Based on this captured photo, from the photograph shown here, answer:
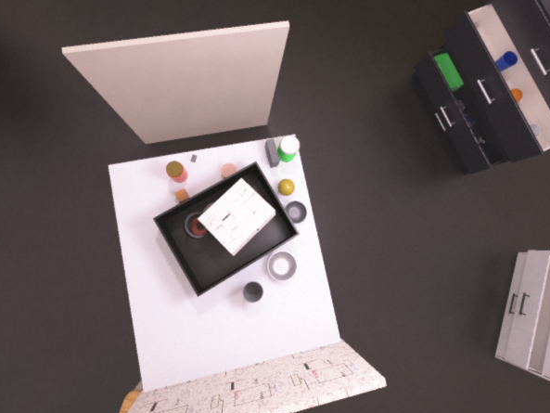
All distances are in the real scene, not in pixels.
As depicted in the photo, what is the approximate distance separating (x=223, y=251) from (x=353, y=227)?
1.03 meters

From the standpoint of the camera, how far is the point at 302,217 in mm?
1181

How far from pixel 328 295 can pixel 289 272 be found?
0.576 feet

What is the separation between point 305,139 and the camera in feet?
6.38

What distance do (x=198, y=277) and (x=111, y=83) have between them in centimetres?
80.8

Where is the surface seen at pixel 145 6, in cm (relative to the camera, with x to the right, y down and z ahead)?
(-82.0, -126.5, 193.5)

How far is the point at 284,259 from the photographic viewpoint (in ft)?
3.81

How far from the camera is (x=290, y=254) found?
3.753 feet

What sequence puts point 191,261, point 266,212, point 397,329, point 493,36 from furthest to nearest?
point 397,329 > point 493,36 > point 191,261 > point 266,212

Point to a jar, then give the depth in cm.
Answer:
[176, 172], 105.9 cm

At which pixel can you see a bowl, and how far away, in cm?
(296, 212), 119.1 cm

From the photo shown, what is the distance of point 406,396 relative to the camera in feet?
5.96

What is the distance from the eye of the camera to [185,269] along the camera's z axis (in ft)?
3.37

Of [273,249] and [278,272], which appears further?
[278,272]

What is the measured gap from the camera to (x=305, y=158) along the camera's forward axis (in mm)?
1931

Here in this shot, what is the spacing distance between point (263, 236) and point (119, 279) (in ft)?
3.42

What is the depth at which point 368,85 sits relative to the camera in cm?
204.4

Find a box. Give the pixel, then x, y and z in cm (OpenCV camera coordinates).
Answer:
(272, 153), at (-1.0, -19.4, 113.2)

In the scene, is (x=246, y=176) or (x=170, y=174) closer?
(x=170, y=174)

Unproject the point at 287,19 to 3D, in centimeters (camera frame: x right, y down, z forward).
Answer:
(8.6, -123.2, 203.7)
